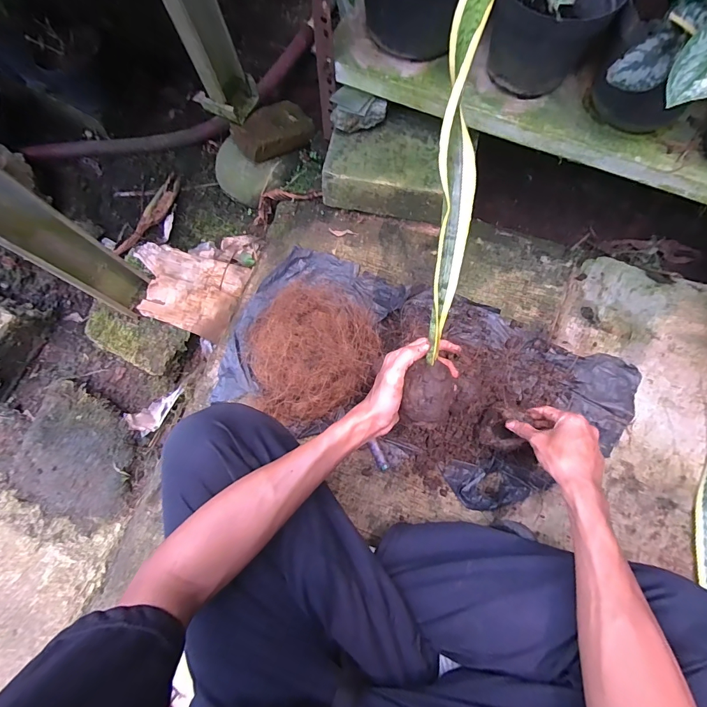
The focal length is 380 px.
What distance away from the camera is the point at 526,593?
15.76 inches

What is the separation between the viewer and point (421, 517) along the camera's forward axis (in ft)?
1.907

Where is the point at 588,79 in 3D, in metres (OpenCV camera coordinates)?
(0.382, -0.446, 0.627)

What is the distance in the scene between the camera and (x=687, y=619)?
324 millimetres

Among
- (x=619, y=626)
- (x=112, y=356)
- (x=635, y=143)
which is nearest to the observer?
(x=619, y=626)

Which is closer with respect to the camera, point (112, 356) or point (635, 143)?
point (635, 143)

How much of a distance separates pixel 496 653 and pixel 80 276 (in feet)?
2.475

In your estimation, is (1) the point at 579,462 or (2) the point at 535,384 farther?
(2) the point at 535,384

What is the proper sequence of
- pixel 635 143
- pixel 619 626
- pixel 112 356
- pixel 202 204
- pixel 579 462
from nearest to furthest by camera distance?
pixel 619 626
pixel 579 462
pixel 635 143
pixel 112 356
pixel 202 204

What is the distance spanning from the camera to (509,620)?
0.395m

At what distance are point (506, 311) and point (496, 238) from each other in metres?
0.156

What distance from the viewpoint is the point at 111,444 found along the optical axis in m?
0.654

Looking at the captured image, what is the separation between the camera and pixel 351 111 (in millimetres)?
659

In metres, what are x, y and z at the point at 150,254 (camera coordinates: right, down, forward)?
(-0.393, -0.190, 0.726)

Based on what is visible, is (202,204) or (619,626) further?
(202,204)

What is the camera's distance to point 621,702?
0.942 ft

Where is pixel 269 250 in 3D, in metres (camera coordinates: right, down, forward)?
(-0.162, -0.198, 0.726)

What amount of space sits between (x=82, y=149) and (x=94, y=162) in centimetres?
3.3

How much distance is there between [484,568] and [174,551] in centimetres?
33.9

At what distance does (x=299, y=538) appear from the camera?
0.402 m

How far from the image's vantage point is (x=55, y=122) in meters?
0.978

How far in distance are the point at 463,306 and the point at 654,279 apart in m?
0.356

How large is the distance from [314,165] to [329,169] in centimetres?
15.5
